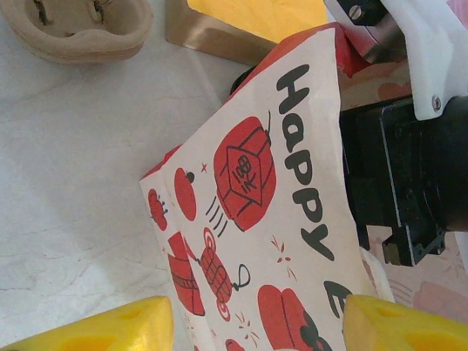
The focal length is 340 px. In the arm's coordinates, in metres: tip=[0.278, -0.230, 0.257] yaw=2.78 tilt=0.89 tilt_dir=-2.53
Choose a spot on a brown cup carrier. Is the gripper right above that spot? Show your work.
Brown cup carrier: pixel (72, 18)
Going straight down, the gripper lands at: (92, 285)
Error right in the image ≈ -0.042 m
Error up in the image ≈ 0.221 m
Image right, in the arm's axes = (cos(yaw), sin(yaw)) = (cos(2.78), sin(2.78)) = (-0.935, 0.354)
Image up, in the arm's axes = (-sin(yaw), cos(yaw)) = (-0.354, -0.935)
Move = error right × image right + error up × image up = -0.042 × (-0.935, 0.354) + 0.221 × (-0.354, -0.935) = (-0.039, -0.222) m
Goal = tip + move = (0.278, -0.230) + (-0.039, -0.222) = (0.239, -0.452) m
Distance to move = √((-0.039)² + (-0.222)²) = 0.225 m
Lined up (within 0.02 m)? 0.225 ≥ 0.02, so no
